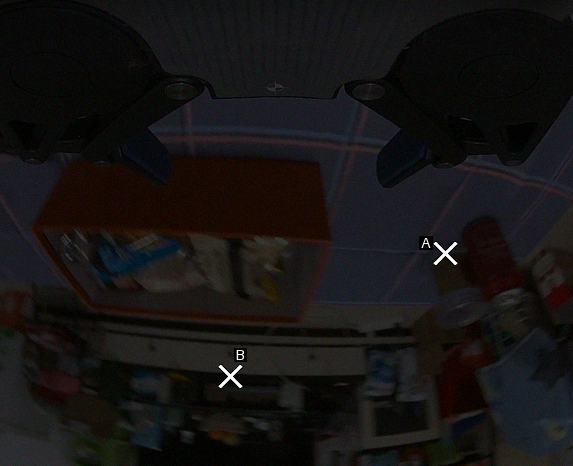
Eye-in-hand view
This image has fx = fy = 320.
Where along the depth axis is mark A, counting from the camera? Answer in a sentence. Mark A sits 43.2 cm from the camera.
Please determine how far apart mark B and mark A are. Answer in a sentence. The vector from mark B to mark A has a length of 131.0 cm.
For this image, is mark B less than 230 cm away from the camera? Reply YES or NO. YES
